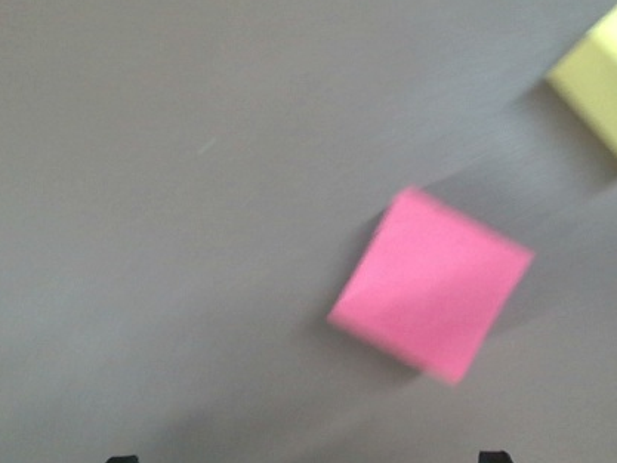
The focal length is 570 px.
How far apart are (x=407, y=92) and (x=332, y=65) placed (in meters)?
0.040

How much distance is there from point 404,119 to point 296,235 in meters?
0.080

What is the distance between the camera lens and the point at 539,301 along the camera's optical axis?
0.277 metres

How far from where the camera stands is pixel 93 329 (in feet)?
1.007

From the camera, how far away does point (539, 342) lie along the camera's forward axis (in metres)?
0.276

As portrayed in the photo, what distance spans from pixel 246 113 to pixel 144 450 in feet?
0.603

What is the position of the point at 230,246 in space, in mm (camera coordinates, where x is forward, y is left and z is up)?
(298, 40, -8)

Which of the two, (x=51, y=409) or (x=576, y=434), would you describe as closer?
(x=576, y=434)

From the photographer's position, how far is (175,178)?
0.992 ft

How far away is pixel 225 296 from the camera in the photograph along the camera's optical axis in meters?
0.298

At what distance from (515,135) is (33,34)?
0.256 m

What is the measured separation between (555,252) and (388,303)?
0.103 m

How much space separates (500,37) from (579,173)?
7.8 cm

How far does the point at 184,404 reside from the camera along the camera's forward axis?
0.300 m

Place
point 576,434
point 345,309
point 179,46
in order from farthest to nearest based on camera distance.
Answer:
1. point 179,46
2. point 576,434
3. point 345,309

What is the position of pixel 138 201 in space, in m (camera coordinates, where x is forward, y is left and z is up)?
(0.305, 0.088, 0.015)

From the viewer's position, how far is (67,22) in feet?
1.022

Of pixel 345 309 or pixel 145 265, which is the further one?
pixel 145 265

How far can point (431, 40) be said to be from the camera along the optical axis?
286mm

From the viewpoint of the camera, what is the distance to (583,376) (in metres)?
0.273

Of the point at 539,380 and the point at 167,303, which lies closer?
the point at 539,380

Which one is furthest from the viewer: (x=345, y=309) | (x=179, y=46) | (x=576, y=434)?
(x=179, y=46)

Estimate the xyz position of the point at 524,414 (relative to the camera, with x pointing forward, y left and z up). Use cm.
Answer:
(27.6, -10.8, -9.2)
